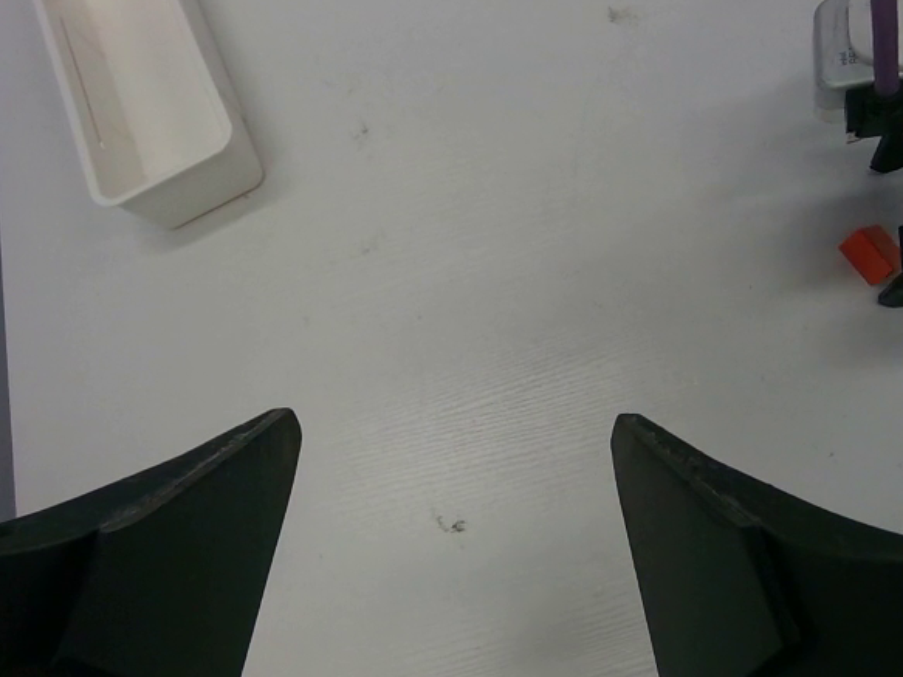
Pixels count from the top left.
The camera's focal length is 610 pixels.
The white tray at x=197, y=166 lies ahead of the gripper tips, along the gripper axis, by 23.9 centimeters.
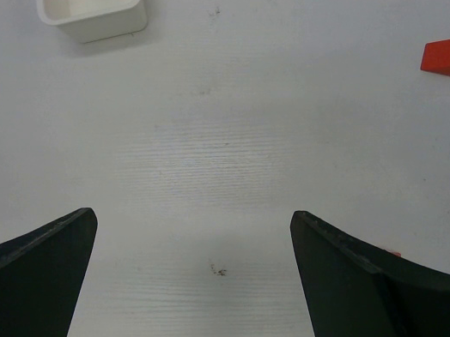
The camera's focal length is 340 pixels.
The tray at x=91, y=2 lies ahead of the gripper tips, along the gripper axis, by 30.4 centimeters.
